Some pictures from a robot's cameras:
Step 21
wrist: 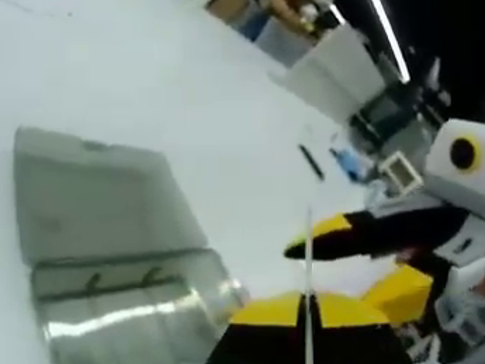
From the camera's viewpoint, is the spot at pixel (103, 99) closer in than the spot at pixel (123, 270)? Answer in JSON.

{"answer": false}

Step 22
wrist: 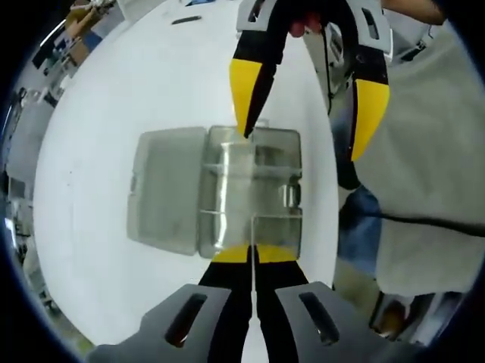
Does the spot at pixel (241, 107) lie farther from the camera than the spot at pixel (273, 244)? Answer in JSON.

{"answer": false}

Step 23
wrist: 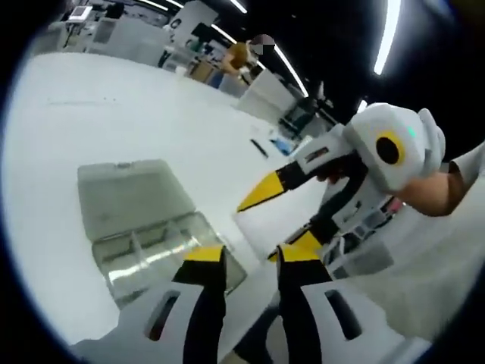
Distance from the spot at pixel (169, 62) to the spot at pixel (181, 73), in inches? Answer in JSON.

{"answer_in": 84.5}

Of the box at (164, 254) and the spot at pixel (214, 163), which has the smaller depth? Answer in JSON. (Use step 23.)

{"answer": "box at (164, 254)"}

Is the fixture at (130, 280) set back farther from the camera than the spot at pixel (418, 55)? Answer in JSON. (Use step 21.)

{"answer": false}

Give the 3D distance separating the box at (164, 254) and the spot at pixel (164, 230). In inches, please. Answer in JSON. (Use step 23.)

{"answer_in": 1.4}

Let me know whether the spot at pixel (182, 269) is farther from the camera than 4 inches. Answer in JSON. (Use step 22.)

{"answer": true}

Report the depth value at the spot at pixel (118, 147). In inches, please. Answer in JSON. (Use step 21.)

{"answer_in": 10.8}

